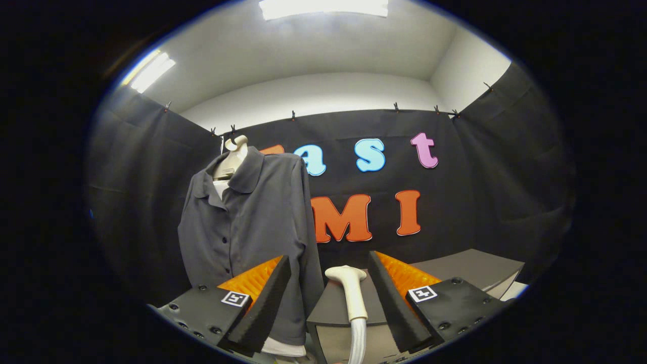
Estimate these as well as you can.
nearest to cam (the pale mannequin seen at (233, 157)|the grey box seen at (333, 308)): grey box
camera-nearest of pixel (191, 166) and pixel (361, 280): pixel (361, 280)
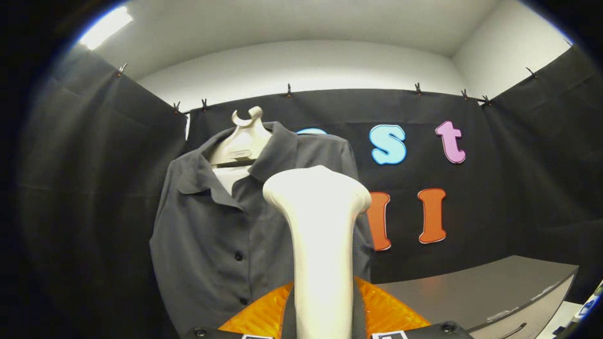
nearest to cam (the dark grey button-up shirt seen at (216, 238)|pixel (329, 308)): pixel (329, 308)
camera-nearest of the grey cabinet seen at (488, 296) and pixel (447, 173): grey cabinet seen at (488, 296)
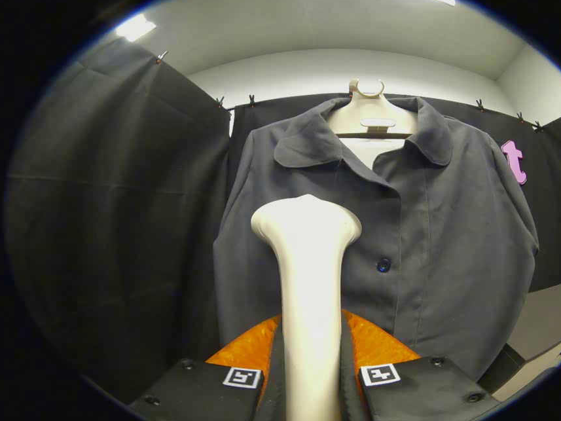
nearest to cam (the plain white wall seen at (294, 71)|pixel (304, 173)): pixel (304, 173)
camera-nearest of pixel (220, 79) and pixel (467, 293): pixel (467, 293)
